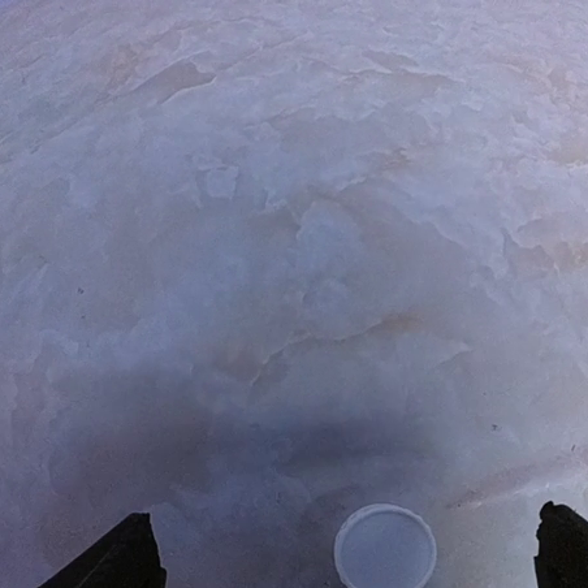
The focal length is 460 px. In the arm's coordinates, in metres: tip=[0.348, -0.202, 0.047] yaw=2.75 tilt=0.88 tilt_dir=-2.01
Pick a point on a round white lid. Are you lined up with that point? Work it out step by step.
Round white lid: pixel (385, 553)
Going straight down, the gripper lands at: (341, 533)
Error right in the picture ≈ 0.013 m
Error up in the picture ≈ -0.007 m
Picture right, in the arm's axes = (cos(yaw), sin(yaw)) = (cos(2.75), sin(2.75)) = (-0.924, 0.382)
Picture up, in the arm's axes = (-sin(yaw), cos(yaw)) = (-0.382, -0.924)
Move = error right · picture right + error up · picture up = 0.013 · (-0.924, 0.382) + (-0.007) · (-0.382, -0.924) = (-0.009, 0.011) m
Target = tip + move = (0.348, -0.202) + (-0.009, 0.011) = (0.339, -0.191) m
Length of the move = √((-0.009)² + 0.011²) = 0.014 m
Lined up (within 0.02 m)? 0.014 < 0.02, so yes
